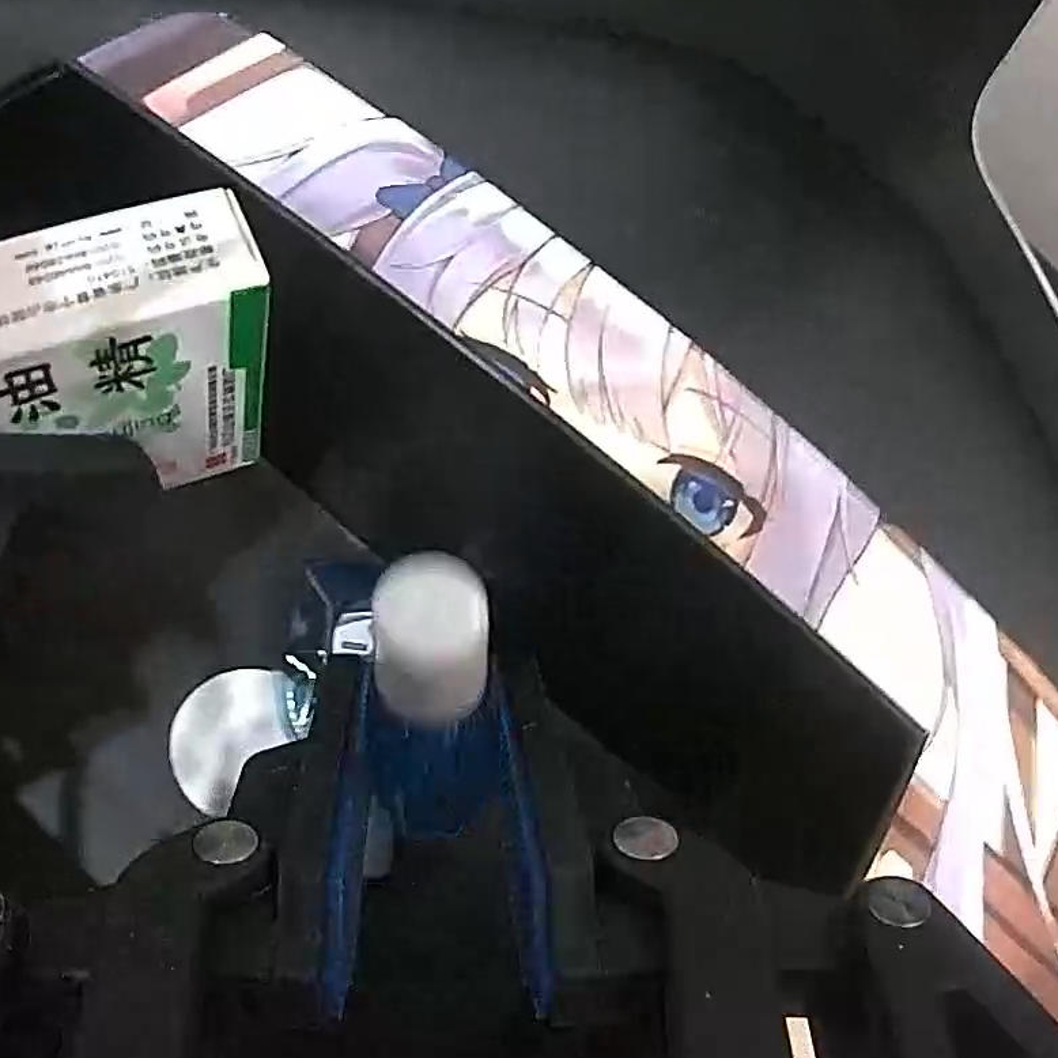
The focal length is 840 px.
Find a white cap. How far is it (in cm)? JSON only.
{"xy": [433, 664], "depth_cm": 9.7}
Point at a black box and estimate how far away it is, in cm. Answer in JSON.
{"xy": [664, 609], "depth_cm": 11.6}
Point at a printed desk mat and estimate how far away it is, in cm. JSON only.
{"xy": [800, 487], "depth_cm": 20.2}
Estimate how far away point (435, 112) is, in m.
0.24
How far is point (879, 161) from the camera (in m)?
0.28
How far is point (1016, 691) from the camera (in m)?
0.19
